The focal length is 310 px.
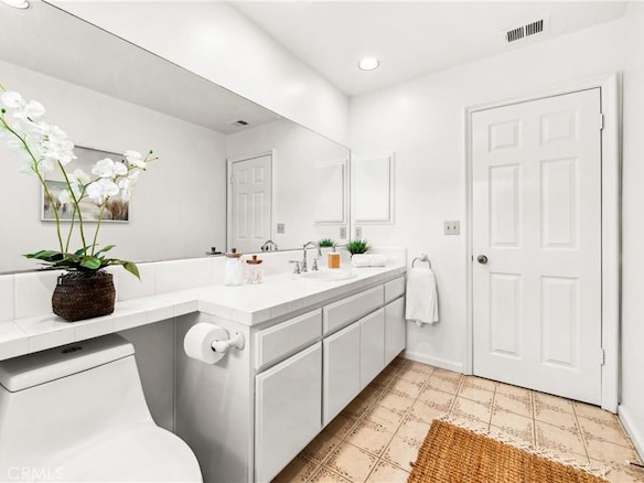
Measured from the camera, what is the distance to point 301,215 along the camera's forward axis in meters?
2.37

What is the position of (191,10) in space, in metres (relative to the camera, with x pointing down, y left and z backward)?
(-1.15, 0.65, -1.54)

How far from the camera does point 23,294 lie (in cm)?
102

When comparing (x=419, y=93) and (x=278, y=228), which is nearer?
(x=278, y=228)

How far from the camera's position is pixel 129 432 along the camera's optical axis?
1.03 metres

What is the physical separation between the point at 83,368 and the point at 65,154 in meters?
0.69

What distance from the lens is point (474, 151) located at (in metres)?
2.36

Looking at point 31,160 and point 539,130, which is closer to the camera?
point 31,160

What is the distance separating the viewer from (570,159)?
6.75 feet

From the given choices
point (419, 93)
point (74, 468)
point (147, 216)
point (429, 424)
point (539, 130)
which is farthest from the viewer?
point (419, 93)

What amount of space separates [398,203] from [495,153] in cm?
78

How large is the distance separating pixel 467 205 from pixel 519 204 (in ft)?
1.09

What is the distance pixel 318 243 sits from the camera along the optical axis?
2533mm

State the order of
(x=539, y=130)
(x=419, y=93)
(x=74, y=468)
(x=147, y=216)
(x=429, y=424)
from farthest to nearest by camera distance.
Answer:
(x=419, y=93) > (x=539, y=130) > (x=429, y=424) > (x=147, y=216) > (x=74, y=468)

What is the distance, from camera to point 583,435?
1737 mm

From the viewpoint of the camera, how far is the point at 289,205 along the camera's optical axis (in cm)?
224

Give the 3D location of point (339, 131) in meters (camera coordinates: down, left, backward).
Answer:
(-0.98, -0.15, -2.78)

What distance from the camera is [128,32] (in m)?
1.31

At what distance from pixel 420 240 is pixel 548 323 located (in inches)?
39.7

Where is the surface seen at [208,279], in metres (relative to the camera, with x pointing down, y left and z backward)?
(0.20, 0.59, -1.61)

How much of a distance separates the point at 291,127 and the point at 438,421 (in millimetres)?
2088

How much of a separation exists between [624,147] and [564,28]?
0.85m

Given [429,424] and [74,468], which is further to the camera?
[429,424]
